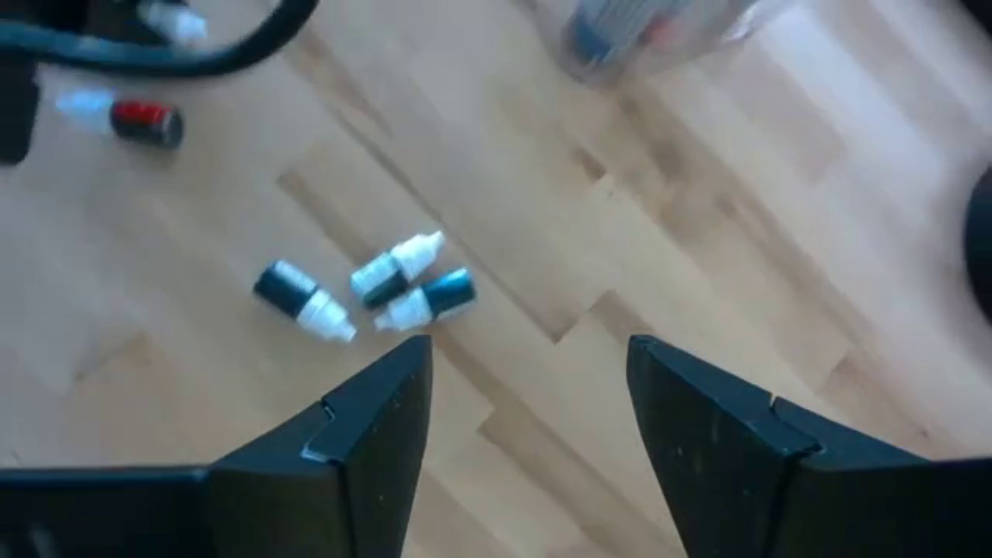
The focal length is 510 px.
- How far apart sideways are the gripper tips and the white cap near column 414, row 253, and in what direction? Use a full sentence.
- Laterally, the white cap near column 414, row 253 lies away from the gripper tips by 4.8 cm left.
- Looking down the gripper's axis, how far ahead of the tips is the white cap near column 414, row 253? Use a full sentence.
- Ignoring sideways offset, the white cap near column 414, row 253 is ahead of the fingertips along the gripper's pointing direction by 13.4 cm.
